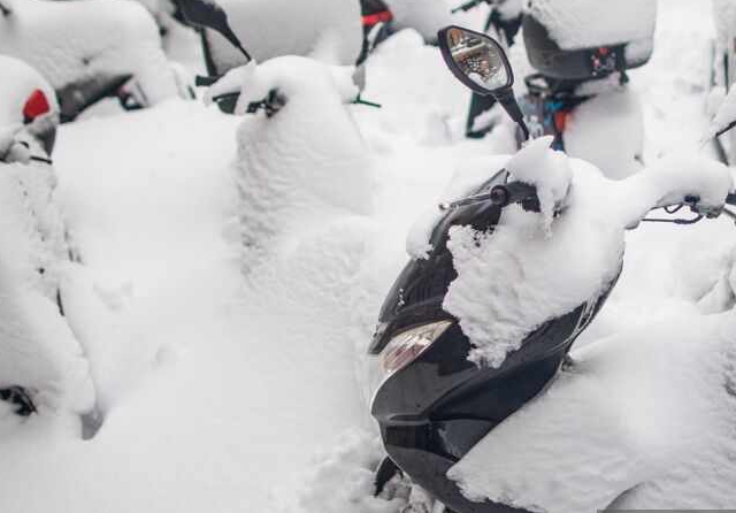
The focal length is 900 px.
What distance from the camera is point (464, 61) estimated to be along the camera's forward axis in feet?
7.17

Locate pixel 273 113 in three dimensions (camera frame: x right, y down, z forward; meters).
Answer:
(-0.42, -0.67, 4.27)

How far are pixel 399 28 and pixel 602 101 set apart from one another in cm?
248

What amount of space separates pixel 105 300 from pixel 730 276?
109 inches

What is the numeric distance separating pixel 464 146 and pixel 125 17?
2660mm

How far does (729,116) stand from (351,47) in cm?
349

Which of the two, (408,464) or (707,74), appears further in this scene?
(707,74)

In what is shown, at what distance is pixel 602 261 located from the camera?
77.9 inches

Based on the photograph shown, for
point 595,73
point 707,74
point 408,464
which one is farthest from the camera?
point 707,74

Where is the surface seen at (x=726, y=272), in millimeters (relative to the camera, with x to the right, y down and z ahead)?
(1437, 69, 3436)

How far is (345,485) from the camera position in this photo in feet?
9.78

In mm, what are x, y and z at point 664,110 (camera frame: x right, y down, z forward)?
(2093, -1029, 6065)

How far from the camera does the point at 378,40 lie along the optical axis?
21.3ft

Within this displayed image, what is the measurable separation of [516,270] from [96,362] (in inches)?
98.4

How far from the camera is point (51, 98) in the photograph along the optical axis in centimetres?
470

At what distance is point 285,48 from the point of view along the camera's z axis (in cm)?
573

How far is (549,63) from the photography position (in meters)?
4.45

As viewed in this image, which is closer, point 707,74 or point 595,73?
point 595,73

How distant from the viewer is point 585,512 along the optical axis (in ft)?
6.74

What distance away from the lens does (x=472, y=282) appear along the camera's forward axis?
206 cm

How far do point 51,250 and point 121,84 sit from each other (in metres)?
2.76

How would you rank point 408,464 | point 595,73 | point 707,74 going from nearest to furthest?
point 408,464 → point 595,73 → point 707,74
